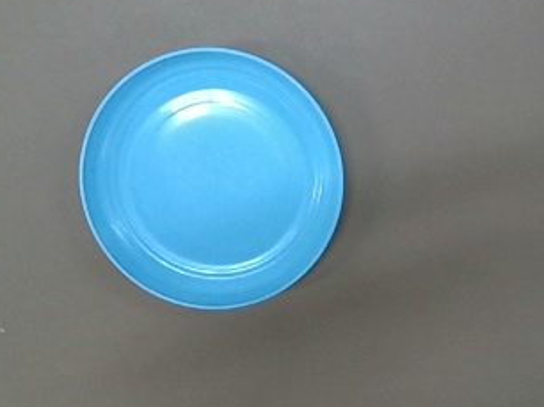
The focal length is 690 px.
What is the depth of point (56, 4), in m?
0.52
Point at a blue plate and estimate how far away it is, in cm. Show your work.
Location: (210, 171)
Endpoints: (80, 178), (342, 178)
Size in pixels = 342 - 80 = 262 px
True size ≈ 19.6 cm
Distance = focal length × true size / size in pixels = 690 × 19.6 / 262 = 51.6 cm
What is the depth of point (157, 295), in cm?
54.3
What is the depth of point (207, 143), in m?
0.53
